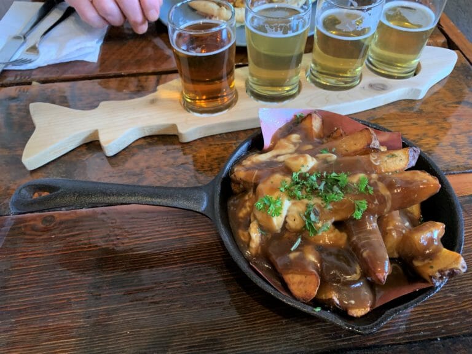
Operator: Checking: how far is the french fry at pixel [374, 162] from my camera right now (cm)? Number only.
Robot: 36.8
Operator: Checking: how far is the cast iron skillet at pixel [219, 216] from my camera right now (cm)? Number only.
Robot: 36.6
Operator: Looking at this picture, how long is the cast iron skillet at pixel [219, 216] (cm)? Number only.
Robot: 26.5
